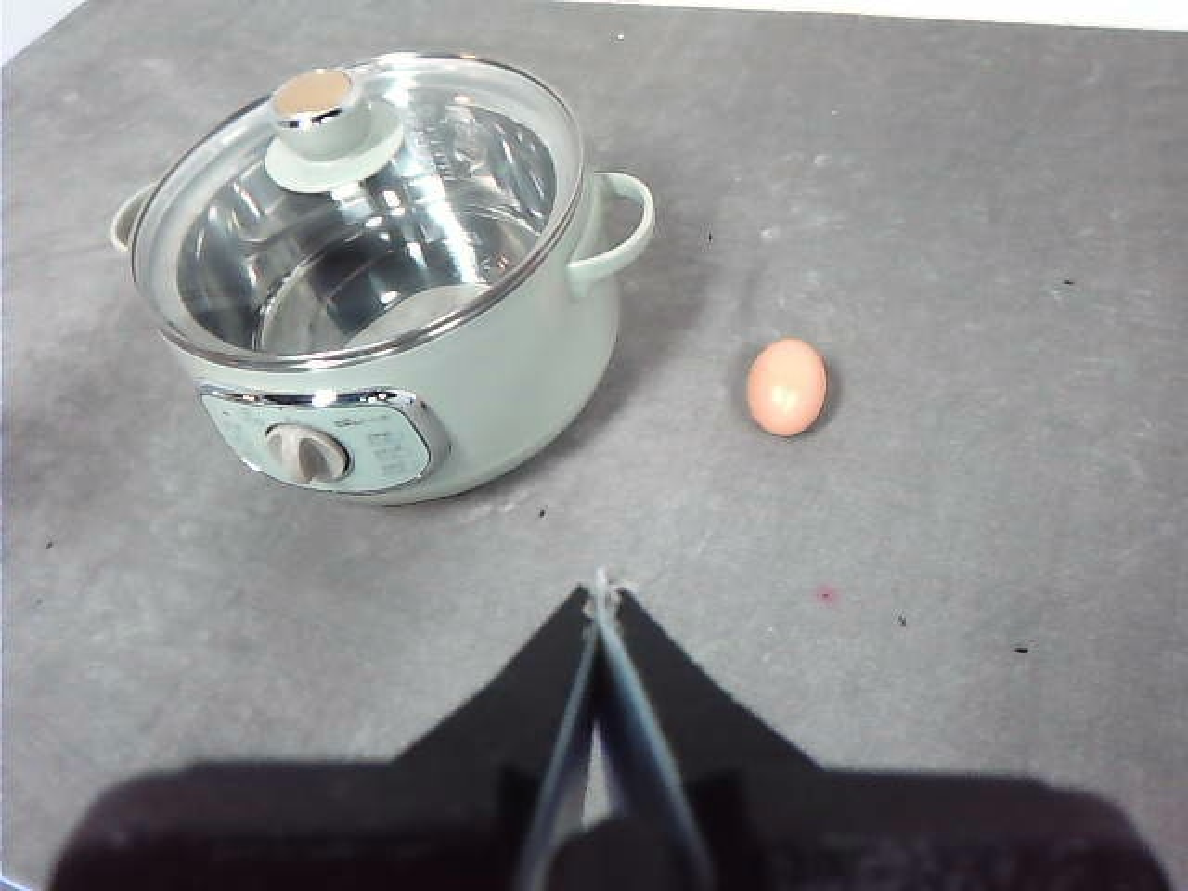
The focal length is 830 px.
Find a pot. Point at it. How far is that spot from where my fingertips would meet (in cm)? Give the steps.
Where the fingertips would meet: at (608, 604), depth ≈ 13.4 cm
Pot: at (379, 279), depth ≈ 53.6 cm
Ahead = object depth − fingertip depth = 53.6 − 13.4 = 40.2 cm
Right of the fingertips ≈ -14.6 cm
Down from the fingertips ≈ -13.1 cm
Total distance = √(ahead² + right² + down²) = √(40.2² + (-14.6)² + (-13.1)²) = 44.7 cm
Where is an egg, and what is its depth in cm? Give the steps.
Location: (787, 387)
Opposite edges: (787, 338), (787, 437)
Span in pixels = 437 − 338 = 99 px
Physical span ≈ 5.5 cm
Distance from the camera = focal length × physical span ÷ span in pixels = 830 × 5.5 ÷ 99 = 46.1 cm
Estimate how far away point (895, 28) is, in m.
0.68
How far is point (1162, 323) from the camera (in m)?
0.47
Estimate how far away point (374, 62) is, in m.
0.47
